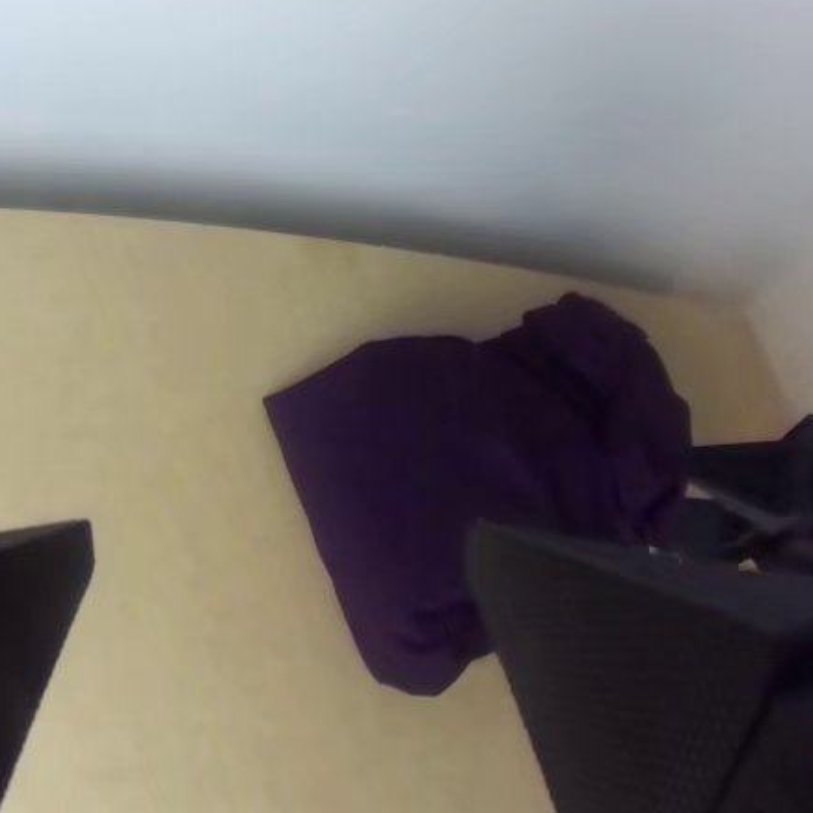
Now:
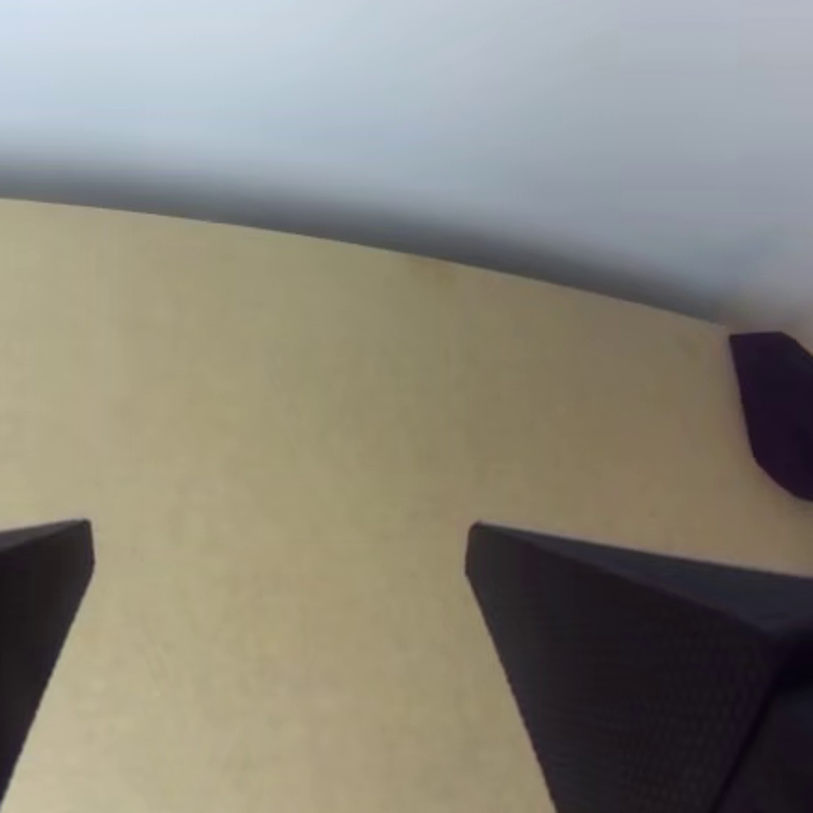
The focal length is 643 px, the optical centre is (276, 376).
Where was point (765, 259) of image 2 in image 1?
[721, 230]
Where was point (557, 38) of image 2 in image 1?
[470, 1]
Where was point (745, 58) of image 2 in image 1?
[685, 17]
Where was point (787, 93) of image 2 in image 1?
[736, 54]
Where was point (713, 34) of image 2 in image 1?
out of view
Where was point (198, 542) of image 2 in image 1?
hidden
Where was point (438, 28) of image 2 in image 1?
out of view
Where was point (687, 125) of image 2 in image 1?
[625, 90]
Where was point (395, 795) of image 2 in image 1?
out of view
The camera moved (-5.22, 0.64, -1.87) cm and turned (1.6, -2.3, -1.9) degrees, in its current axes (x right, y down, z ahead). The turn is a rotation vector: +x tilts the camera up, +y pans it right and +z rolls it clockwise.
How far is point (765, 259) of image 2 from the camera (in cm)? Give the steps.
Same point in image 1: (721, 230)
Lens distortion: too large to triangulate
Estimated depth ≈ 68.8 cm
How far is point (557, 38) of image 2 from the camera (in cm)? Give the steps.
Same point in image 1: (470, 1)
Lens distortion: too large to triangulate
Estimated depth ≈ 40.9 cm
